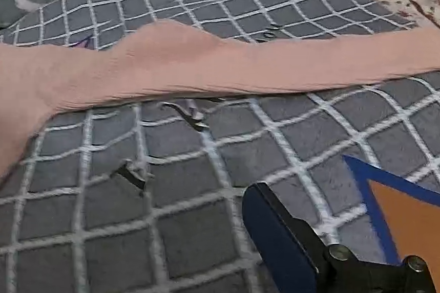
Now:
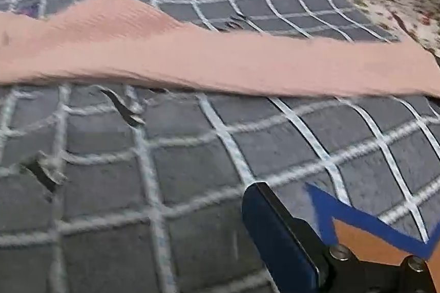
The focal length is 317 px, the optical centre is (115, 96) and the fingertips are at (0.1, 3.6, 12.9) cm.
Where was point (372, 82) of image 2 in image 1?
[392, 68]
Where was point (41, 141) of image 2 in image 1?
[125, 151]
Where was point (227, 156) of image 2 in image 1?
[277, 146]
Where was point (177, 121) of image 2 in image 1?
[235, 123]
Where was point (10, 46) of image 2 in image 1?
[75, 77]
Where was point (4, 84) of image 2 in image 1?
[79, 109]
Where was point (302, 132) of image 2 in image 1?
[335, 117]
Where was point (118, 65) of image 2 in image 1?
[176, 83]
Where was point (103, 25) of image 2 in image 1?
[156, 50]
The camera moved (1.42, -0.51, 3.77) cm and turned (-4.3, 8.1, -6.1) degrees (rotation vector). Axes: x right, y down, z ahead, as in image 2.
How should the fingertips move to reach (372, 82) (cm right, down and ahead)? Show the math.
Match in image 1: (392, 68)
Lens distortion: too large to triangulate
Depth ≈ 16.2 cm
Right of the camera ≈ 17.3 cm
Down from the camera ≈ -0.9 cm
Offset = (right, down, depth) - fingertips = (17.3, -0.9, 16.2) - (0.1, 3.6, 12.9) = (17.2, -4.5, 3.3) cm
Would closing now pinch that exact spot? no
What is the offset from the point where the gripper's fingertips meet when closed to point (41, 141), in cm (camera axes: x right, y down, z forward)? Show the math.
Match in image 1: (125, 151)
Lens distortion: small
Without the rotation = (125, 151) rotated by (4.3, -8.1, 6.1) degrees = (76, 125)
Shift in x = 76 - 41 = 35 px
Pixels from centre = 76 - 115 = -39 px
Depth = (focal length × move right - pixels from centre × move ahead) / shift = (317 × 1.42 - (-39) × 3.77) / 35 = (450.14 - (-147.03)) / 35 = 597.17 / 35 = 17.1 cm
Right of the camera = (x - centre x) × depth / focal length = (41 - 115) × 17.1 / 317 = -4.0 cm
Down from the camera = (y - centre y) × depth / focal length = (141 - 96) × 17.1 / 317 = 2.4 cm
Offset = (right, down, depth) - fingertips = (-4.0, 2.4, 17.1) - (0.1, 3.6, 12.9) = (-4.1, -1.2, 4.2) cm
Would closing now pinch that exact spot? no
